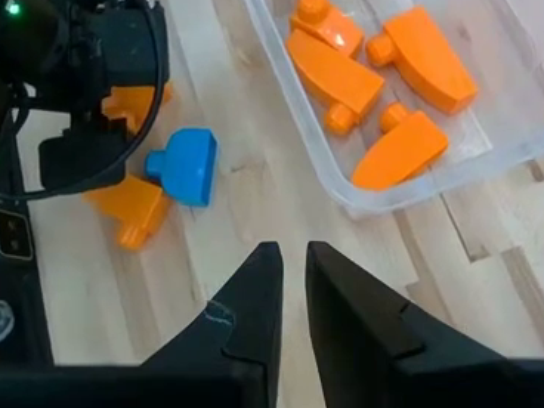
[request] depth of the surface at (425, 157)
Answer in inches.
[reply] 15.3 inches
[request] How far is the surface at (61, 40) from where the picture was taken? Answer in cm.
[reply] 29.7 centimetres
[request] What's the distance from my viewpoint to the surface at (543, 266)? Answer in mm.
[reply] 393 millimetres
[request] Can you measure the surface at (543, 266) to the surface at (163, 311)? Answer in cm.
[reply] 31.6 centimetres
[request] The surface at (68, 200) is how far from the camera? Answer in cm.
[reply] 44.9 centimetres
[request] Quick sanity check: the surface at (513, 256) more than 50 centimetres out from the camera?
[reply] no
